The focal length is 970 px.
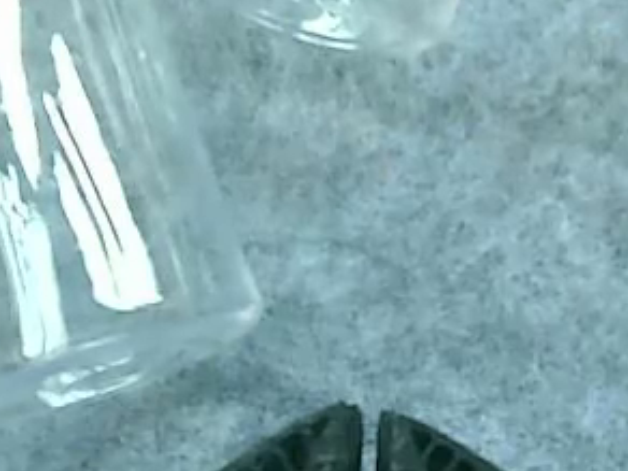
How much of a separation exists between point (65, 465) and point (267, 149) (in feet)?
0.17

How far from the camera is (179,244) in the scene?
145mm

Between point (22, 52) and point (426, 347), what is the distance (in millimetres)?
75

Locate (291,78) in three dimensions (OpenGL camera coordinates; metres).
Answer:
(-0.003, 0.023, -0.146)

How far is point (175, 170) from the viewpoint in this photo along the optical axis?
5.78 inches

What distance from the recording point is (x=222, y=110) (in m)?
0.15

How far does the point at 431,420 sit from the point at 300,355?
0.02m

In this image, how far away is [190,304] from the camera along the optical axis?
0.469ft

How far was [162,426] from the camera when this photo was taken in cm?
14.1

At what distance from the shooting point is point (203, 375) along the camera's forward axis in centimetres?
14.1

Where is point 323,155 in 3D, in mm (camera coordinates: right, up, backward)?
(1, 12, -143)

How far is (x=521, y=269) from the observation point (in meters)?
0.14

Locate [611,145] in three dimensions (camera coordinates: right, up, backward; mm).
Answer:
(43, 13, -137)

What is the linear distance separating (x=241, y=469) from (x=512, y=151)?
6.0 cm

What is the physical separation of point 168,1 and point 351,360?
6.1 cm

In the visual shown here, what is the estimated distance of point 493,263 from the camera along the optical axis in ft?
0.45

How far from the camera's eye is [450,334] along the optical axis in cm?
13.6

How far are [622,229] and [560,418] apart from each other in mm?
28
